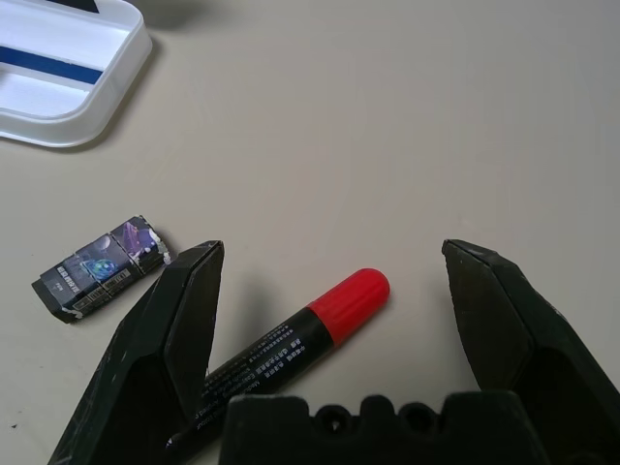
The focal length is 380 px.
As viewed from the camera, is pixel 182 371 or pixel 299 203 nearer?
pixel 182 371

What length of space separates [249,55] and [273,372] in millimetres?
169

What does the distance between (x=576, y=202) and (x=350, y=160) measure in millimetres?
116

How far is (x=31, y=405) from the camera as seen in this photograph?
0.404ft

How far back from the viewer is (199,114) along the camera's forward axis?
7.37 inches

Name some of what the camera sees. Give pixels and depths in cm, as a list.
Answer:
- red cap (352, 306): 13.9 cm
- printed wrapper (98, 266): 13.4 cm

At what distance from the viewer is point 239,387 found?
4.75 inches

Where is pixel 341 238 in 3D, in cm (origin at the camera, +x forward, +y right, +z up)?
(16.5, 1.6, -0.3)

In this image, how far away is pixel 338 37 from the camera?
0.227 metres

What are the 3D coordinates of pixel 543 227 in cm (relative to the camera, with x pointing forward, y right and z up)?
(17.9, 11.4, 0.3)

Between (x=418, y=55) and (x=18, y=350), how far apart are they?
243 mm

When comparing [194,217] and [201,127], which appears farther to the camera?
[201,127]

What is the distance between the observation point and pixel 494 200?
0.184m

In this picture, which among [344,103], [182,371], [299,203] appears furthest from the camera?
[344,103]

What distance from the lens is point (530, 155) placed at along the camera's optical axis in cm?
20.0

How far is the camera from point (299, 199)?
0.172m

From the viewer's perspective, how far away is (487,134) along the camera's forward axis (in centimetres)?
20.4

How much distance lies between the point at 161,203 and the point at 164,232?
14 mm
